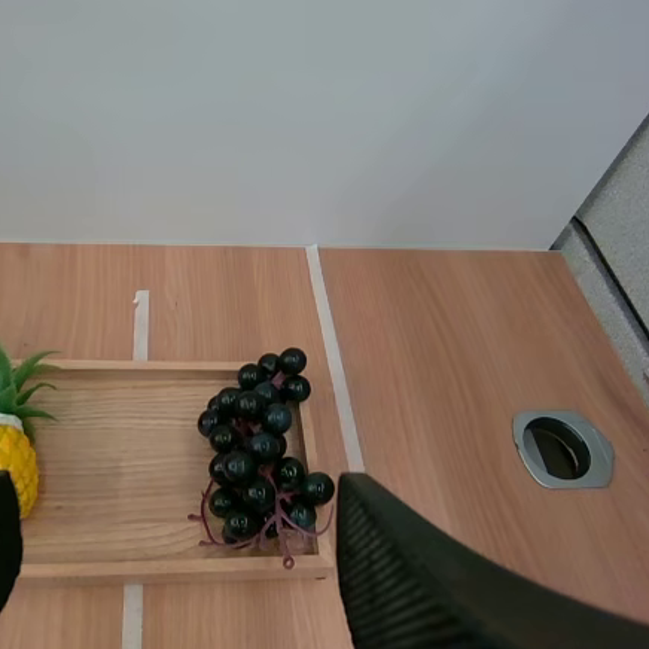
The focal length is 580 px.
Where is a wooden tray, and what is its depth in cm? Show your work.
Position in the image: (124, 456)
Opposite edges: (176, 580), (181, 364)
Size in pixels = sqrt((181 - 176)^2 + (580 - 364)^2) = 216 px
Physical size: about 15.7 cm
Depth = focal length * physical size / size in pixels = 580 * 15.7 / 216 = 42.2 cm
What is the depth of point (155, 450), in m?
0.419
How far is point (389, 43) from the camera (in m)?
0.404
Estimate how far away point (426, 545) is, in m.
0.081
